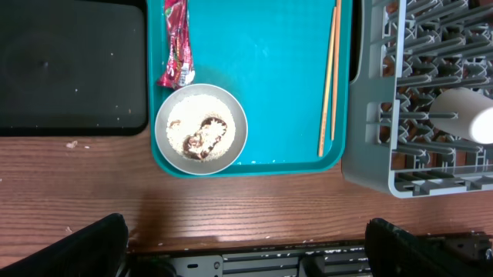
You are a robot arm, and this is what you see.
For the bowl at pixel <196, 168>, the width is 12 cm.
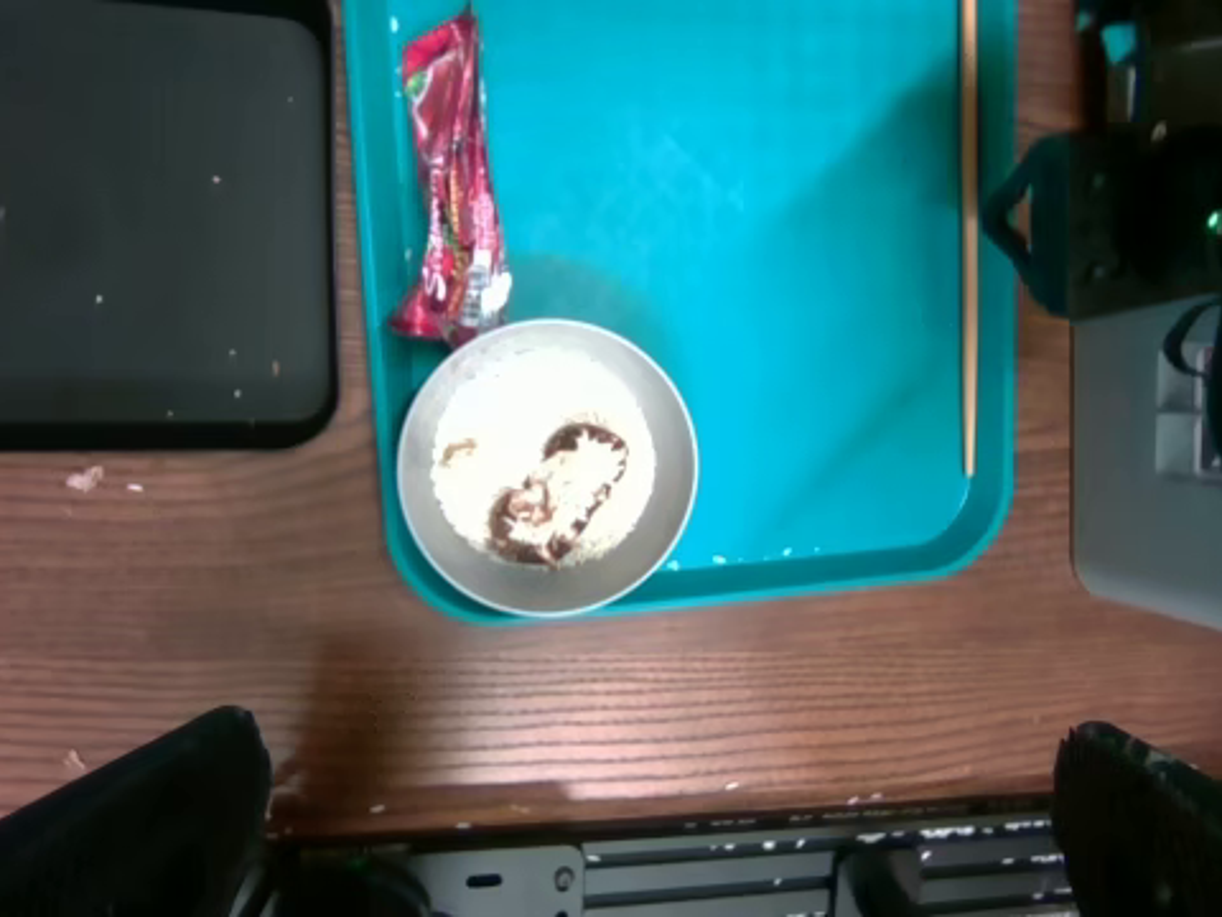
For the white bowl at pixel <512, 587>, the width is 12 cm.
